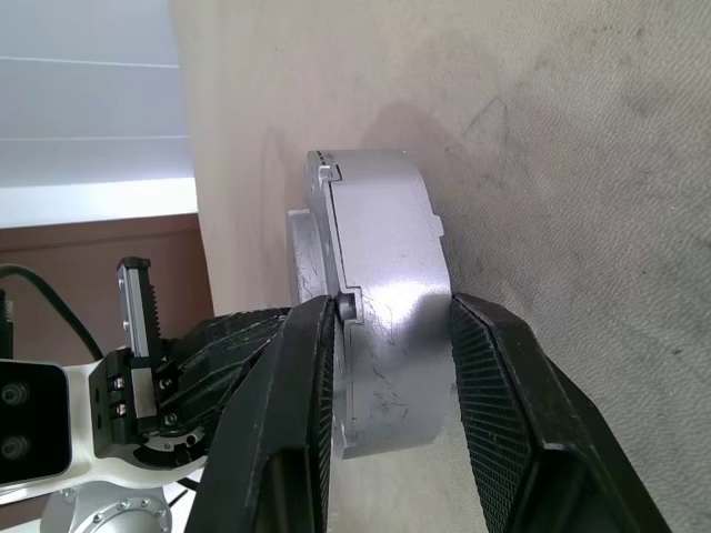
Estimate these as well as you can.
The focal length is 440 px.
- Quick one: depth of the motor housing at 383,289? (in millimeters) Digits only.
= 94
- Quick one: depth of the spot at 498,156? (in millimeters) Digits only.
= 112
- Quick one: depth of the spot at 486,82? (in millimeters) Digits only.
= 112
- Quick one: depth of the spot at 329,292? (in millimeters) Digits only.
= 103
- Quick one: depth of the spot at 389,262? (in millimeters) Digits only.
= 96
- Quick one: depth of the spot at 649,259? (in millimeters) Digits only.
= 80
